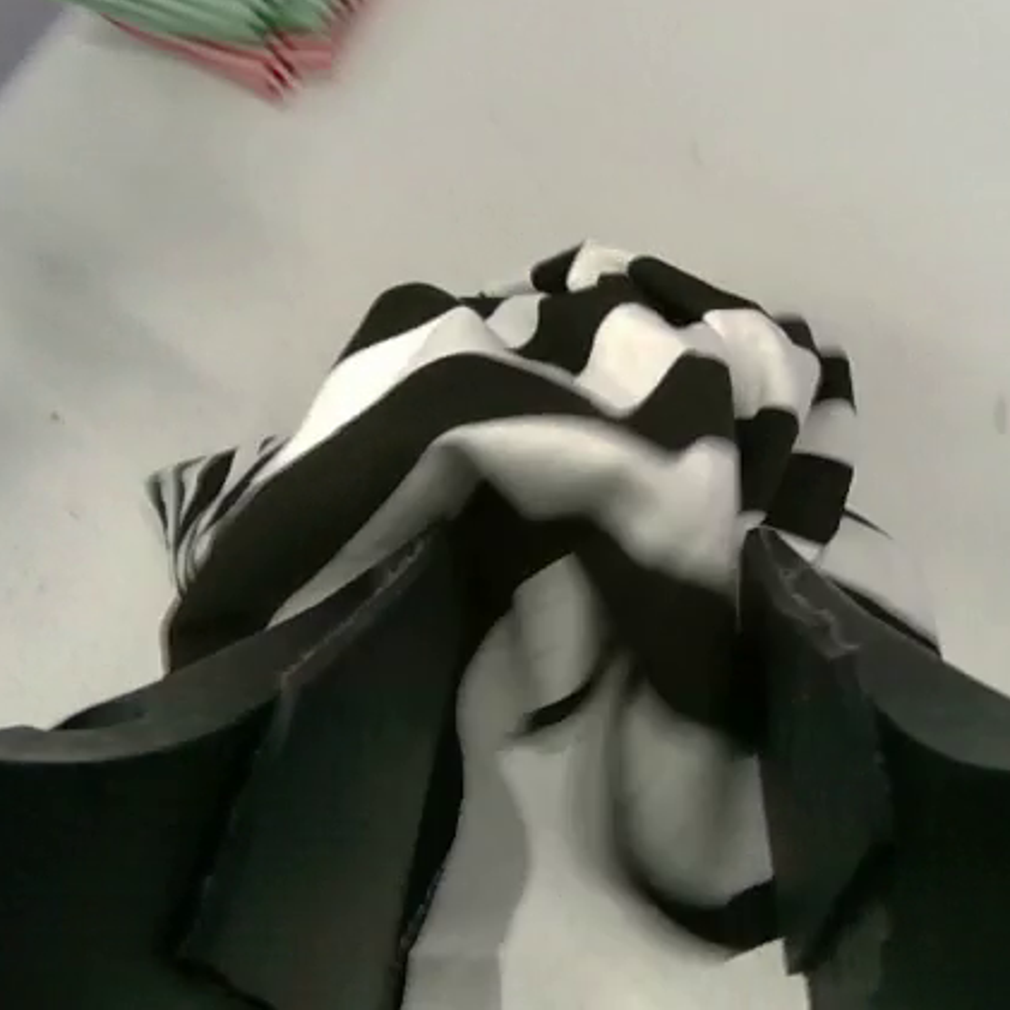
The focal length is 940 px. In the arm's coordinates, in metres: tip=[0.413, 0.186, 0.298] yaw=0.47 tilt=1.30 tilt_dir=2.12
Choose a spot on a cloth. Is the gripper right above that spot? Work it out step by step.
Cloth: at (603, 421)
Spot straight below the gripper: (599, 553)
Gap right in the image: about 0.005 m
Gap up in the image: about 0.017 m
Image right, in the arm's axes = (cos(yaw), sin(yaw)) = (cos(0.47), sin(0.47)) = (0.892, 0.453)
Image up, in the arm's axes = (-sin(yaw), cos(yaw)) = (-0.453, 0.892)
Move = gap right * image right + gap up * image up = 0.005 * (0.892, 0.453) + 0.017 * (-0.453, 0.892) = (-0.003, 0.017) m
Goal = tip + move = (0.413, 0.186) + (-0.003, 0.017) = (0.410, 0.203) m
Length of the move = sqrt((-0.003)^2 + 0.017^2) = 0.017 m
Lined up (within 0.02 m)? 0.017 < 0.02, so yes
